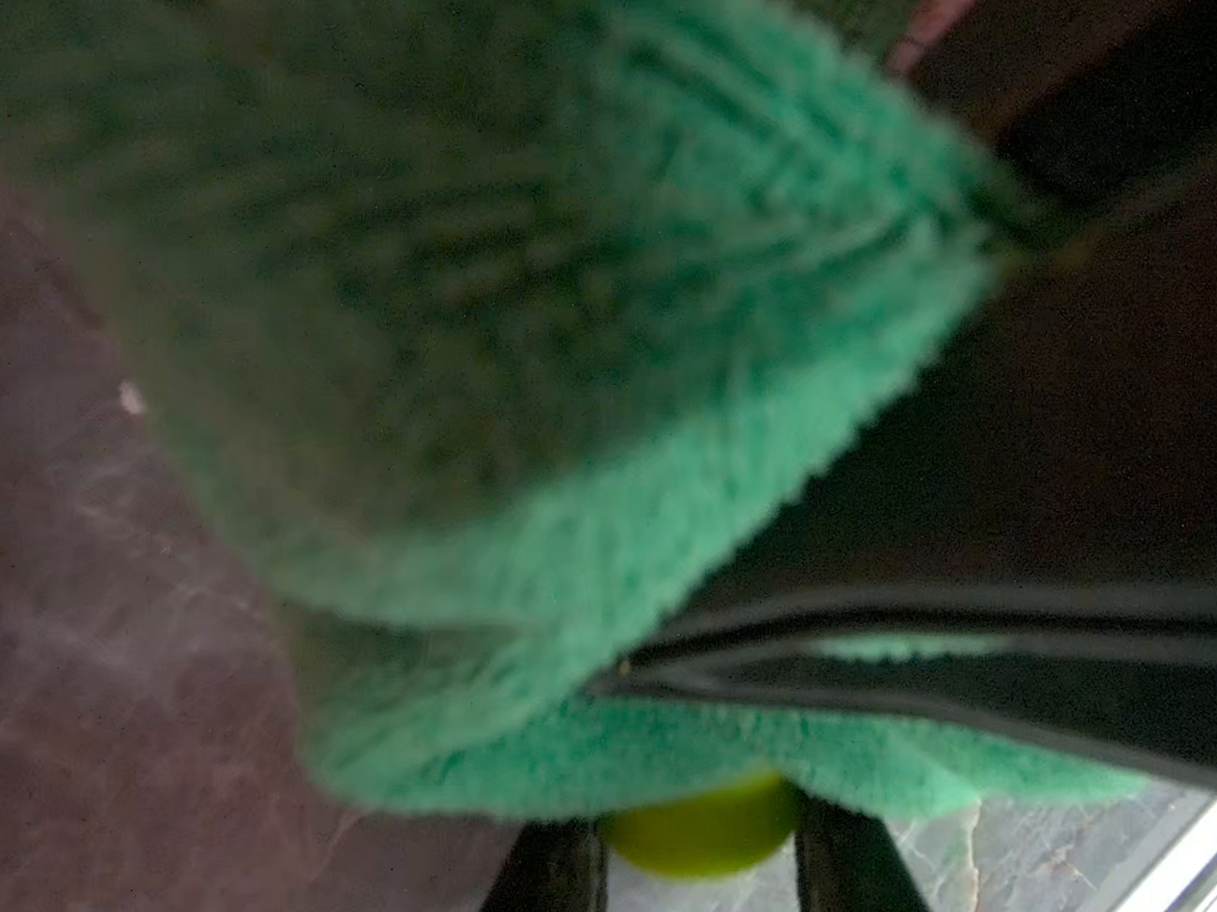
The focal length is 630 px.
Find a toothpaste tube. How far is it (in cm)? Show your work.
Pixel: (700, 823)
Edge pixels: (624, 859), (799, 810)
Apparent size = √((799 − 624)² + (859 − 810)²) = 182 px
Actual size ≈ 2.1 cm
Distance = focal length × actual size / apparent size = 630 × 2.1 / 182 = 7.3 cm
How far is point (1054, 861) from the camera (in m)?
0.125
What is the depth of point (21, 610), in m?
0.078
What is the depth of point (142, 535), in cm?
8.0
